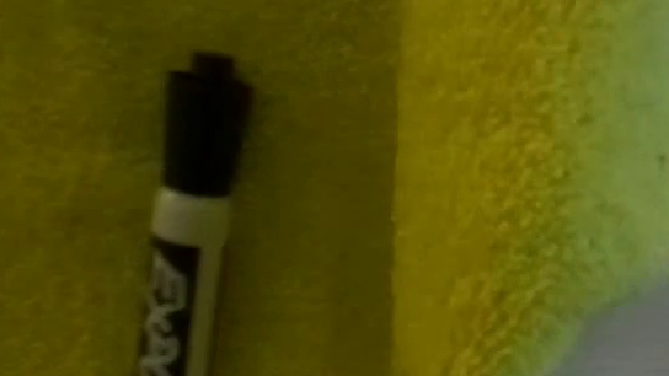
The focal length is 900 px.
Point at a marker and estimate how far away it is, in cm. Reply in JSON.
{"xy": [208, 94], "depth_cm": 18.6}
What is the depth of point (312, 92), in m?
0.194
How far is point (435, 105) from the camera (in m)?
0.147
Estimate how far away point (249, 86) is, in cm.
19.4
